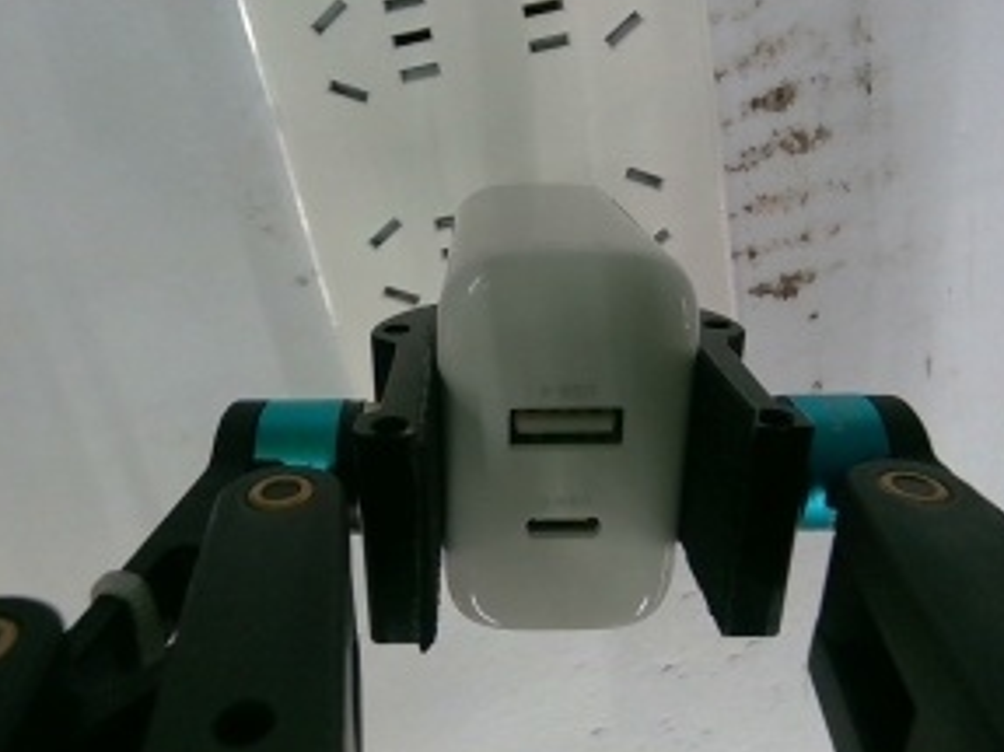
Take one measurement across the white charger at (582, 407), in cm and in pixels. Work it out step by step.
Physical size: about 3.0 cm
Edges: (446, 407), (687, 407)
Apparent size = 687 - 446 = 241 px
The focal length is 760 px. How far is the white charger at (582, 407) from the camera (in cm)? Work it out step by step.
Distance from the camera = focal length * physical size / apparent size = 760 * 3.0 / 241 = 9.5 cm
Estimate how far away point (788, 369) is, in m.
0.200
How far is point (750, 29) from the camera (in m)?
0.169
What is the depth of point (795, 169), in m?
0.181
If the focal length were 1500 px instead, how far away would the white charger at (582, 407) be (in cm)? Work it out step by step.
Distance from the camera = focal length * physical size / apparent size = 1500 * 3.0 / 241 = 18.7 cm
